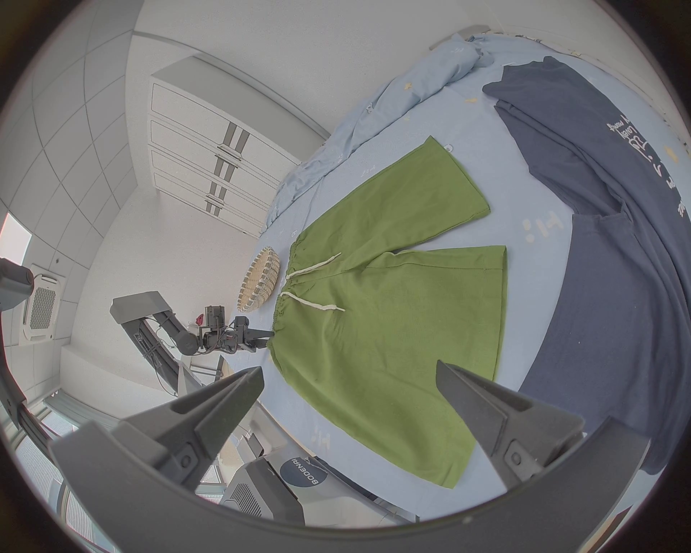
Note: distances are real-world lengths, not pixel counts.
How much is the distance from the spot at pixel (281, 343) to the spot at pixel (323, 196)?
52.2 centimeters
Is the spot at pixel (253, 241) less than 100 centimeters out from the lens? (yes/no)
no
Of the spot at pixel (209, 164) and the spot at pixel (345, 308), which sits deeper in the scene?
the spot at pixel (209, 164)
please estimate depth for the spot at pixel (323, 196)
66.0 centimeters
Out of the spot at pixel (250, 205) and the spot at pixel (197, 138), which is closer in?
the spot at pixel (197, 138)
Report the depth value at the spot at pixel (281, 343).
41.4 centimeters
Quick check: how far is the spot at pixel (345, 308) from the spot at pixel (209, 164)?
195.8 centimeters
